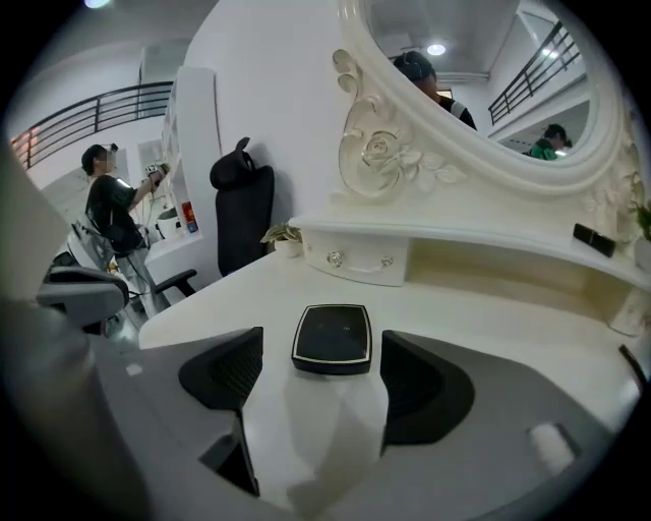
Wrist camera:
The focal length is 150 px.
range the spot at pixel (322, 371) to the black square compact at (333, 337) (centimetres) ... 2.9
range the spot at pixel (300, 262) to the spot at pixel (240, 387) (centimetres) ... 25.4
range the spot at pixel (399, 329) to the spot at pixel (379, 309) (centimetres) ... 3.3
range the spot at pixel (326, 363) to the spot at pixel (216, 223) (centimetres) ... 103.1
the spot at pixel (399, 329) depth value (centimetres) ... 13.8
